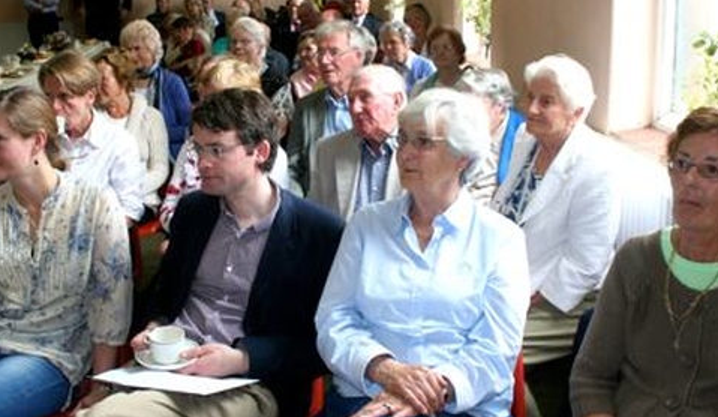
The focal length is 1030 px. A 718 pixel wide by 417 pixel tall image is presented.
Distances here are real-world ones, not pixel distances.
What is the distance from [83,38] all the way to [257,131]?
555 inches

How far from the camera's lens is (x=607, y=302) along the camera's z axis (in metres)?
2.12

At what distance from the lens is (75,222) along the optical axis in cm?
260

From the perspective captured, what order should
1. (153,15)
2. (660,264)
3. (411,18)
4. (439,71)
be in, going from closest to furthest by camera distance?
(660,264), (439,71), (411,18), (153,15)

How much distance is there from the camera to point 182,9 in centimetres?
1564

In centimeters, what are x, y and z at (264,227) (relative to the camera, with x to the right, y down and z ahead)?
(-23, 5, 247)

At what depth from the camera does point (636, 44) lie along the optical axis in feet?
14.3

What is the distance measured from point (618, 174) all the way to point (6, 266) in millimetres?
1759

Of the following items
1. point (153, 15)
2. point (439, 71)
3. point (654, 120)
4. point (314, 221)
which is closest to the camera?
point (314, 221)

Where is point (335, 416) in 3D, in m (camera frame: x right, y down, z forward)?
(-0.05, 0.45, 2.24)

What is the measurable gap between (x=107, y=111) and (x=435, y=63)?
2.06 metres

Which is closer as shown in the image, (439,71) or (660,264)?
(660,264)

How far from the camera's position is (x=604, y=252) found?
303cm

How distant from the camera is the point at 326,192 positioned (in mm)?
3473

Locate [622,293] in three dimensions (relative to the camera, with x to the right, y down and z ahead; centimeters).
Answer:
(54, 17, 211)

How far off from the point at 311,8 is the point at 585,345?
7.24 metres

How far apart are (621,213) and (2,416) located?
1914 millimetres

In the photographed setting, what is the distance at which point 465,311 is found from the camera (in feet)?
7.33

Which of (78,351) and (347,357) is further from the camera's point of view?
(78,351)

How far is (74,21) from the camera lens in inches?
624

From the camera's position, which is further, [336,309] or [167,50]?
[167,50]

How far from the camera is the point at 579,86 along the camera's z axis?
10.5ft

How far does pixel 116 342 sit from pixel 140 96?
6.48ft
